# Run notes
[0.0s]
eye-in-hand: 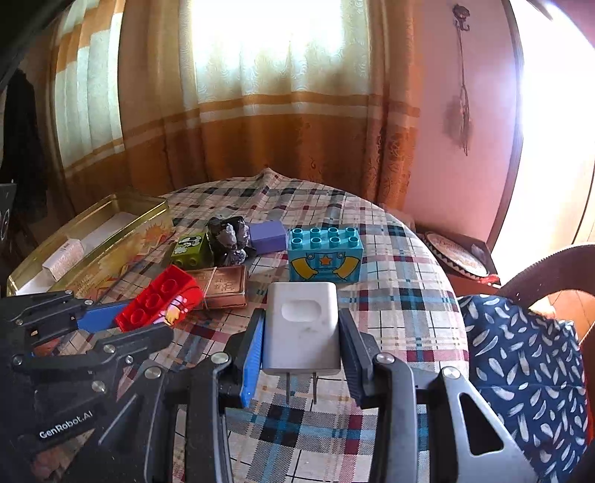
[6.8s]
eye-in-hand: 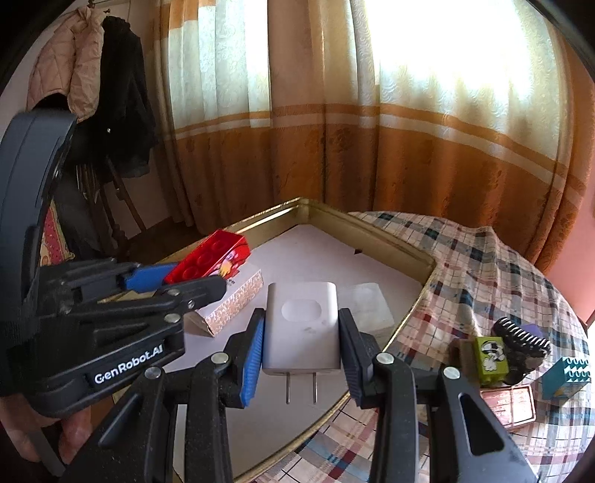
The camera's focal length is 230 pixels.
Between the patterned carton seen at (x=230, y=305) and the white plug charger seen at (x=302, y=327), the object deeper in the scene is the patterned carton.
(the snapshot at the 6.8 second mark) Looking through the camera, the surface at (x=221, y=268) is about 153 millimetres away.
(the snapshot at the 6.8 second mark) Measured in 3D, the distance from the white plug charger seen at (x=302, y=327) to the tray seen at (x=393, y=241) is 170 millimetres.
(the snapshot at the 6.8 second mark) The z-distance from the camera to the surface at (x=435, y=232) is 309 millimetres.
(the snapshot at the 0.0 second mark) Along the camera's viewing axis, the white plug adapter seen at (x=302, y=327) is 104 millimetres out.
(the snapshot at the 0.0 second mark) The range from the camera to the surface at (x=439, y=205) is 693 millimetres.
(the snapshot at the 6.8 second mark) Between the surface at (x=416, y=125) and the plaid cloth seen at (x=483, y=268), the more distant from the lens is the surface at (x=416, y=125).
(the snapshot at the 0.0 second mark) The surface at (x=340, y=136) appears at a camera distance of 567 millimetres.
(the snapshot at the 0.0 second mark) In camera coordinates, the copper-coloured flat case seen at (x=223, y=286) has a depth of 181 millimetres.
